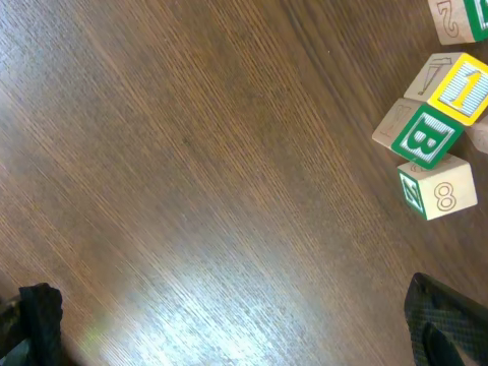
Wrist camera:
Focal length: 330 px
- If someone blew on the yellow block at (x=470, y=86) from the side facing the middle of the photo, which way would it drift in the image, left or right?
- right
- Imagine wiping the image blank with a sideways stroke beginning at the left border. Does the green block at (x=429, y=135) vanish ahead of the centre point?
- no
